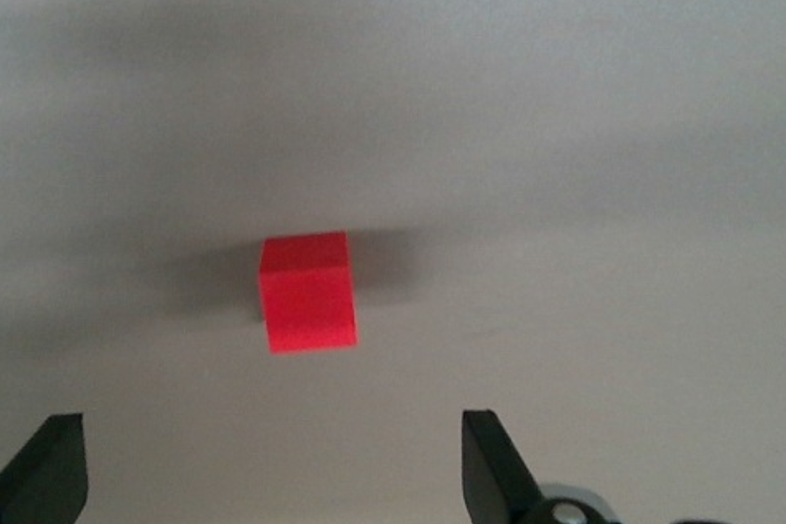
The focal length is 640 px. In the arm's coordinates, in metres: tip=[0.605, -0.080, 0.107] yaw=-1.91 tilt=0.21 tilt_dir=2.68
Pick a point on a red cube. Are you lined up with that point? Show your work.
Red cube: pixel (310, 290)
Going straight down, the gripper lands at: (290, 278)
Offset right in the image ≈ 0.007 m
Offset up in the image ≈ -0.005 m
Image right, in the arm's axes = (cos(yaw), sin(yaw)) = (cos(-1.91), sin(-1.91)) = (-0.333, -0.943)
Image up, in the arm's axes = (-sin(yaw), cos(yaw)) = (0.943, -0.333)
Move = offset right × image right + offset up × image up = 0.007 × (-0.333, -0.943) + (-0.005) × (0.943, -0.333) = (-0.007, -0.005) m
New position = tip + move = (0.605, -0.080) + (-0.007, -0.005) = (0.598, -0.085) m
Length of the move = √((-0.007)² + (-0.005)²) = 0.009 m
Lined up (within 0.02 m)? 0.009 < 0.02, so yes
